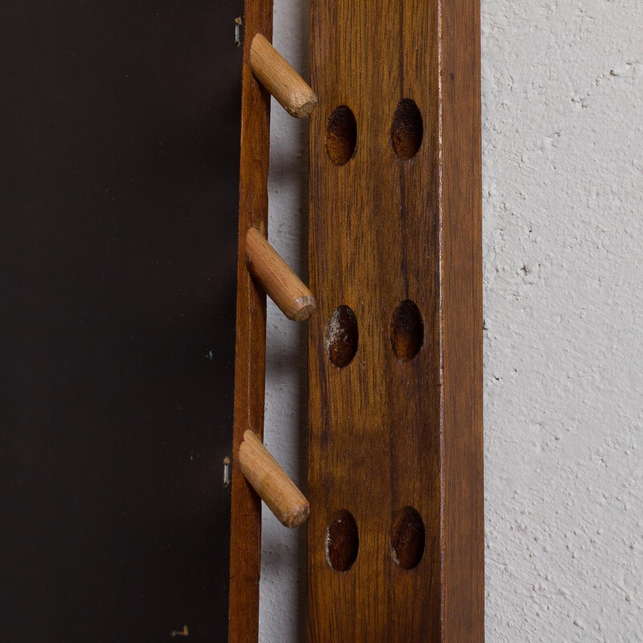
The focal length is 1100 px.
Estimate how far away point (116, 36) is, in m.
0.306
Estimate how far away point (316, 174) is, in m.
0.358
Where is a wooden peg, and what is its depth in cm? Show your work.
Position in the image: (272, 482)
Edge pixels: (243, 433), (301, 523)
Size in pixels = √((301 − 243)² + (523 − 433)²) = 107 px
Physical size ≈ 3.3 cm
Distance = focal length × physical size / size in pixels = 1100 × 3.3 / 107 = 33.9 cm
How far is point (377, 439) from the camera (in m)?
0.335
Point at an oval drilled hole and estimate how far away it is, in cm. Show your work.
Position in the image: (407, 538)
Edge pixels: (407, 568), (408, 507)
Size in pixels = √((408 − 407)² + (568 − 507)²) = 61 px
Physical size ≈ 1.8 cm
Distance = focal length × physical size / size in pixels = 1100 × 1.8 / 61 = 32.5 cm
